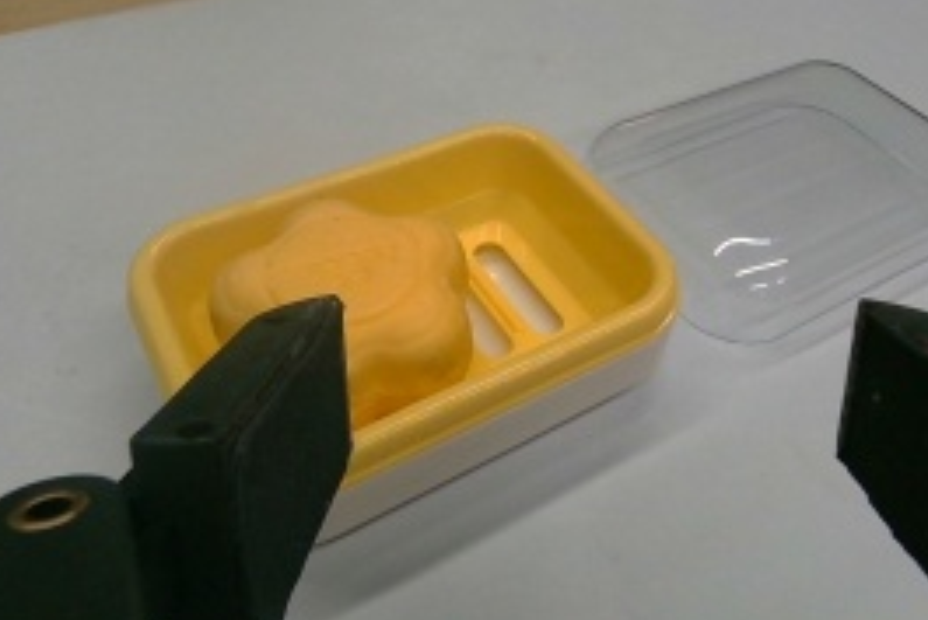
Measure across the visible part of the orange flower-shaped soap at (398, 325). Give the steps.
Physical size: about 5.7 cm
Opposite edges: (274, 243), (467, 370)
Apparent size = sqrt((467 - 274)^2 + (370 - 243)^2) = 231 px
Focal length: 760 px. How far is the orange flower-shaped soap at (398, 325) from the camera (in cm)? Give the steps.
Distance = focal length * physical size / apparent size = 760 * 5.7 / 231 = 18.8 cm
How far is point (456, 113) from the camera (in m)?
0.307
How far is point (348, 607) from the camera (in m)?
0.176
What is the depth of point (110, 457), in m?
0.197
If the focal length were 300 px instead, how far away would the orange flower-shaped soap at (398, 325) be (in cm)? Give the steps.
Distance = focal length * physical size / apparent size = 300 * 5.7 / 231 = 7.4 cm
